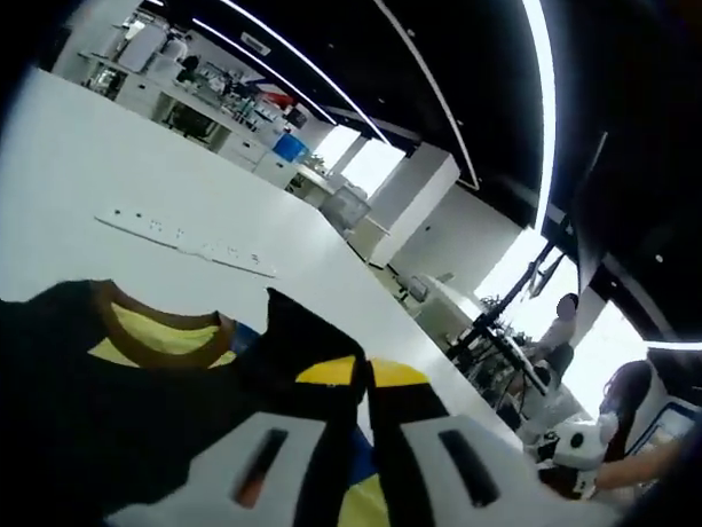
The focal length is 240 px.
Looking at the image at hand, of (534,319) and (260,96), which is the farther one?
(260,96)

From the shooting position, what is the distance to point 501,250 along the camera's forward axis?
4146 mm

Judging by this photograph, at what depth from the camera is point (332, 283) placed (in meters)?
0.51

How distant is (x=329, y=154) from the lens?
6000 mm

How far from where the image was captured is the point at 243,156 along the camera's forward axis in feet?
6.18

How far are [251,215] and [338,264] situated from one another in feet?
0.86

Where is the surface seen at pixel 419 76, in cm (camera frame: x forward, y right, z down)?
(254.3, 94.6, -264.1)

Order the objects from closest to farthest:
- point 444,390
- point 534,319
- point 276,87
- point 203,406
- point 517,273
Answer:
point 203,406
point 444,390
point 534,319
point 517,273
point 276,87

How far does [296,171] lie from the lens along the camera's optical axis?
2.27m

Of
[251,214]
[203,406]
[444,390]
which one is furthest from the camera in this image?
[251,214]

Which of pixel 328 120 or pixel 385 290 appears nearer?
pixel 385 290

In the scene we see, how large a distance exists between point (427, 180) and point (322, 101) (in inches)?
160.16

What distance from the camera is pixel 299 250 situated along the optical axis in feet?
1.75

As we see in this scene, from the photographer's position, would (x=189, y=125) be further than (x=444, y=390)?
Yes

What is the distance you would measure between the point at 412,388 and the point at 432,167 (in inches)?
183.64

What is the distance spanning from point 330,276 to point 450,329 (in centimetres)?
206.1

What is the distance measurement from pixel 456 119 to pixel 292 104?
4656mm

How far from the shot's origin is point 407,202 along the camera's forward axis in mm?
4196

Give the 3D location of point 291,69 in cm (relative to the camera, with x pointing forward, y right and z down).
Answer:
(460.1, -161.0, -499.4)

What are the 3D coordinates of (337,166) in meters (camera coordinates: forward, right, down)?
(6.048, -0.379, -2.565)

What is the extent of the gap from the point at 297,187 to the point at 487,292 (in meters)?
3.87

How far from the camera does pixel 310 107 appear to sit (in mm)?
5728

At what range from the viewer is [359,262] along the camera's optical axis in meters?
0.80
